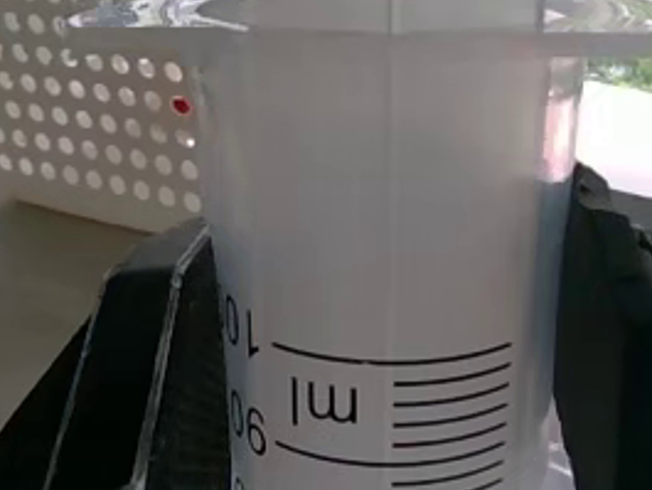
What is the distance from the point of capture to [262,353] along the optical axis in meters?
0.090

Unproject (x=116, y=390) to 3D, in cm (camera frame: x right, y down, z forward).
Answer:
(-1.5, 1.1, 7.2)

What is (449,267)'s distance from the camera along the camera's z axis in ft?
0.276

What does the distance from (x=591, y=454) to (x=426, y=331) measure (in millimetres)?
18

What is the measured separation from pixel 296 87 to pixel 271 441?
34 millimetres

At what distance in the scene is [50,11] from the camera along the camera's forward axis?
1.312 feet

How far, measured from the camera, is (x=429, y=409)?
0.088m

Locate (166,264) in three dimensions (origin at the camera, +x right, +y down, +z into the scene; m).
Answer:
(-0.015, 0.002, 0.088)

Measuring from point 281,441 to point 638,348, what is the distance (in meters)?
0.034

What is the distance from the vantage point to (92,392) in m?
0.072

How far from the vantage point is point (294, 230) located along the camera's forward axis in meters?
0.084

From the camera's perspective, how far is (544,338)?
9.3cm

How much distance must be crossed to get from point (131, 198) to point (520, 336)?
362 mm

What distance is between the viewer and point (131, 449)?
0.066 meters

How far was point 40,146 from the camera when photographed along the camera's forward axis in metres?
0.447

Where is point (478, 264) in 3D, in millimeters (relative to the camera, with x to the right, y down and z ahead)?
(13, 2, 85)

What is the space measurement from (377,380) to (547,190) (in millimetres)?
23
